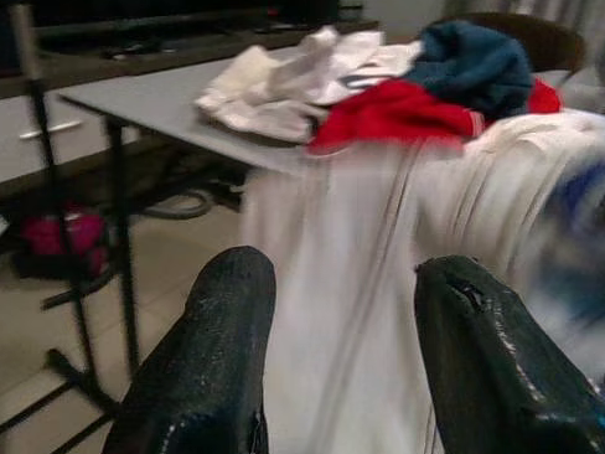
[request] How far away does point <572, 91> sit from the point where this was shot?
(A) 1.000 metres
(B) 0.661 metres
(C) 1.514 metres
[reply] (A) 1.000 metres
[request] Find the depth of point <553, 360>.
(A) 0.025 metres
(B) 0.066 metres
(C) 0.041 metres
(D) 0.016 metres
[reply] (B) 0.066 metres
[request] What is the distance between point <553, 360> and point <208, 393>, measured point to point?
(A) 0.032 metres
(B) 0.062 metres
(C) 0.044 metres
(D) 0.022 metres
[reply] (C) 0.044 metres
[request] Distance of point <484, 290> from the lens?
(A) 0.115 metres
(B) 0.078 metres
[reply] (B) 0.078 metres
[request] Work out which of point <208, 393> and point <280, 76> is closer to the camera.
(A) point <208, 393>
(B) point <280, 76>
[reply] (A) point <208, 393>
[request] How far apart are point <280, 76> and point <256, 60> in real space, point to point?
(A) 0.371 metres
(B) 0.222 metres
[reply] (A) 0.371 metres
[request] How far is it from point <572, 91> over to point <258, 275>?
(A) 1.094 metres
(B) 0.738 metres
(C) 0.497 metres
(D) 1.624 metres
[reply] (A) 1.094 metres
[request] Check: point <258, 275> nearer than 0.07 metres to camera?
(A) No
(B) Yes
[reply] (A) No
